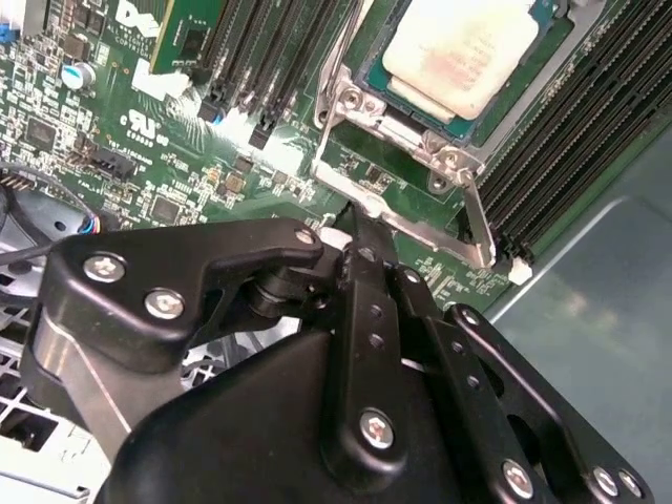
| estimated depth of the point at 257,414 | 2.5in. |
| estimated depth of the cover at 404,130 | 6.4in. |
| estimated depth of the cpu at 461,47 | 5.7in. |
